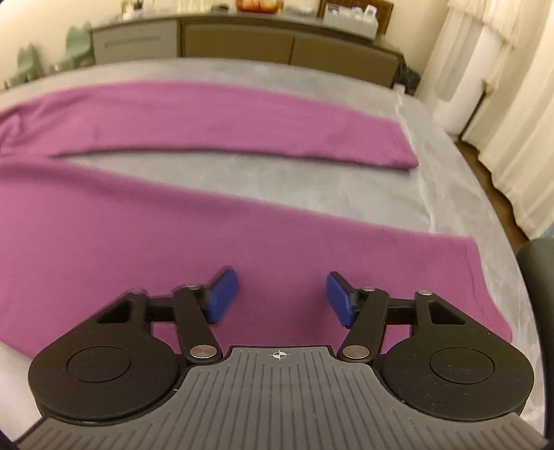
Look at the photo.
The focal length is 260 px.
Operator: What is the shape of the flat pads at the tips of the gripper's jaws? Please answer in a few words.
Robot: Round, like discs
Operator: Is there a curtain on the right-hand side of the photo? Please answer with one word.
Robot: Yes
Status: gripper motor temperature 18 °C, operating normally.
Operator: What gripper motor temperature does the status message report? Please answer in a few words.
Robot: 18 °C
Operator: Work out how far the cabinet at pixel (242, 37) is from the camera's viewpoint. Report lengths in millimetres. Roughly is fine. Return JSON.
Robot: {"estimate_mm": 1010}
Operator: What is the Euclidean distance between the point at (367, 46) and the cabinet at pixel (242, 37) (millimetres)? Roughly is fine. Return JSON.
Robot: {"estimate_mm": 640}
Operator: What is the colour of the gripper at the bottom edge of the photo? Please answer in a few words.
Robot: Black and dark grey
